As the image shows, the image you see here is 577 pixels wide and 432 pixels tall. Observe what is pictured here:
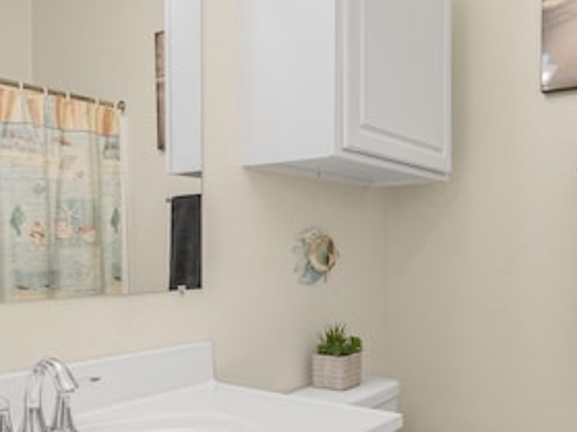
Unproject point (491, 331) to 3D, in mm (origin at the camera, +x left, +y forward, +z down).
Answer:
(-661, 1870, 376)

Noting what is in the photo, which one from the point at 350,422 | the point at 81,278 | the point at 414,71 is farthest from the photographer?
the point at 414,71

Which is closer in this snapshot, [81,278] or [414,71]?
[81,278]

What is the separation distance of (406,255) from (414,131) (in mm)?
593

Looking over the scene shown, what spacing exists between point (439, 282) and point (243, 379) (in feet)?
2.55

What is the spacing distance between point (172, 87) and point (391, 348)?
3.95 ft

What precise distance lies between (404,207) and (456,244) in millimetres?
236

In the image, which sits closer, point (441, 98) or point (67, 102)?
point (67, 102)

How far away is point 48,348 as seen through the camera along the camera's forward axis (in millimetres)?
1215

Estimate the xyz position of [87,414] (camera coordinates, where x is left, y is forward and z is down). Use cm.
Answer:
(37, 122, 38)

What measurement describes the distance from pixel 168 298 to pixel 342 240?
0.67m

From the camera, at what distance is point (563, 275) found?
5.64 feet

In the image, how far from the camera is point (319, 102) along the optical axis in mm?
1392

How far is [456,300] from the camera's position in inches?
76.8

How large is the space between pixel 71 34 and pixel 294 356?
3.27 feet

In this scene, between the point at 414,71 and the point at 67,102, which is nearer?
the point at 67,102

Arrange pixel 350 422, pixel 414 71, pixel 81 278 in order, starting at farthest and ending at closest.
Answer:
pixel 414 71 → pixel 81 278 → pixel 350 422

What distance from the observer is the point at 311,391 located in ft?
5.60

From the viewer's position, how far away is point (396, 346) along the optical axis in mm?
2105

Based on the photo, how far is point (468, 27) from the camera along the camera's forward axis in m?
1.94

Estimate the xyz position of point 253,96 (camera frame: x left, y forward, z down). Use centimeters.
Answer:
(8, 153, -30)

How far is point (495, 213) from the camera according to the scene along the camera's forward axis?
73.4 inches

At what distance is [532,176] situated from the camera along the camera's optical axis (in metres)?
1.79
